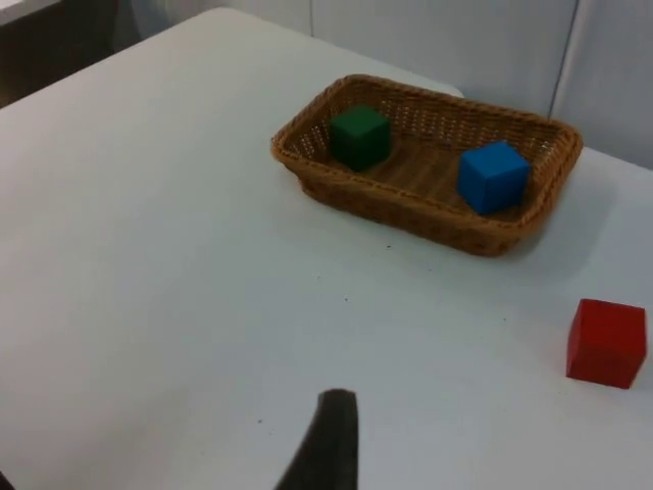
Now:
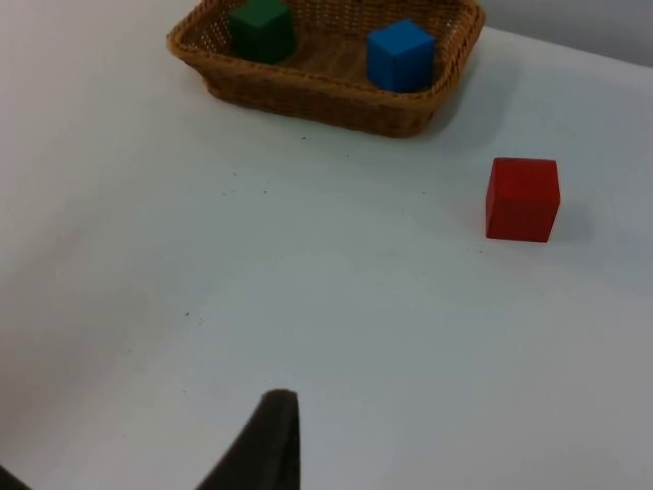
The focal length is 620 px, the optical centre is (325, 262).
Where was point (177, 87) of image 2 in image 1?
[273, 181]
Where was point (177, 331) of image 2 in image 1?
[250, 436]
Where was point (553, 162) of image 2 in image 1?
[642, 311]
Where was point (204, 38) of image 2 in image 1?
[304, 140]
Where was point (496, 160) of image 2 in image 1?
[583, 301]
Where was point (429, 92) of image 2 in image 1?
[519, 222]
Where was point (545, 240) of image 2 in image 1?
[627, 387]
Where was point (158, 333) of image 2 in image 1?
[233, 436]
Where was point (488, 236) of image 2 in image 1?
[568, 375]
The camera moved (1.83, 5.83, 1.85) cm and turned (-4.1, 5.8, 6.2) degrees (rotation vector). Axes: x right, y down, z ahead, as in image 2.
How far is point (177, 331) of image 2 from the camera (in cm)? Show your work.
Same point in image 1: (250, 436)
Lens distortion: small
With the camera's turn undone = (250, 436) rotated by (4.1, -5.8, -6.2) degrees = (204, 402)
Parallax in y = 402 − 331 = 71 px
Pixels from centre = 402 − 262 = 140 px
Depth = (focal length × move down − pixels from centre × move ahead) / parallax = (620 × 5.83 − 140 × 1.85) / 71 = (3614.6 − 259) / 71 = 3355.6 / 71 = 47.3 cm
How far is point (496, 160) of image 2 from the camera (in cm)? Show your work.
Same point in image 1: (583, 301)
Lens distortion: small
With the camera's turn undone = (583, 301) rotated by (4.1, -5.8, -6.2) degrees = (512, 232)
Parallax in y = 232 − 160 = 72 px
Pixels from centre = 232 − 262 = -30 px
Depth = (focal length × move down − pixels from centre × move ahead) / parallax = (620 × 5.83 − (-30) × 1.85) / 72 = (3614.6 − (-55.5)) / 72 = 3670.1 / 72 = 51.0 cm
